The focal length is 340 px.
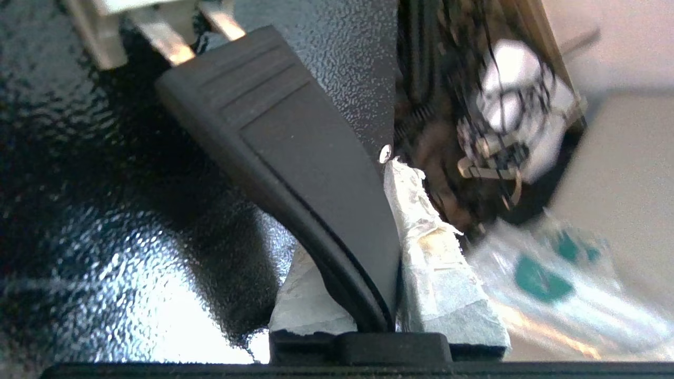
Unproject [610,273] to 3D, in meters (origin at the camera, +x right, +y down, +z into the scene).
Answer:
(0.450, 0.135, 0.557)

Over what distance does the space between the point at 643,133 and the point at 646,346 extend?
1.488 feet

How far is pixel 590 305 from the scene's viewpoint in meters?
0.507

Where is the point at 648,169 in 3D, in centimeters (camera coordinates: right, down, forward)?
(61.8, -4.6, 67.1)

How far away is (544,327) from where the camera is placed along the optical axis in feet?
1.766

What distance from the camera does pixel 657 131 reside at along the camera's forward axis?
68.8 cm

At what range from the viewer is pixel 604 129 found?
76.1cm

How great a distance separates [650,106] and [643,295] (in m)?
0.434

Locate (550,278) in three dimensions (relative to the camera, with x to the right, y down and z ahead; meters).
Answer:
(0.347, 0.142, 0.554)

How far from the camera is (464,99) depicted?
2.295ft

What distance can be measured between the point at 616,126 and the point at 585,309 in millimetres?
467

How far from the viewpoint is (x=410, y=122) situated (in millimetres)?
660

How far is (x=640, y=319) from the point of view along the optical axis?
1.584 ft

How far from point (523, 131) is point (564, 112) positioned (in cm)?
13.7

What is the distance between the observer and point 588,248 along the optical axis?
616 millimetres

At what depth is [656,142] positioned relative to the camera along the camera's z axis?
2.234 feet
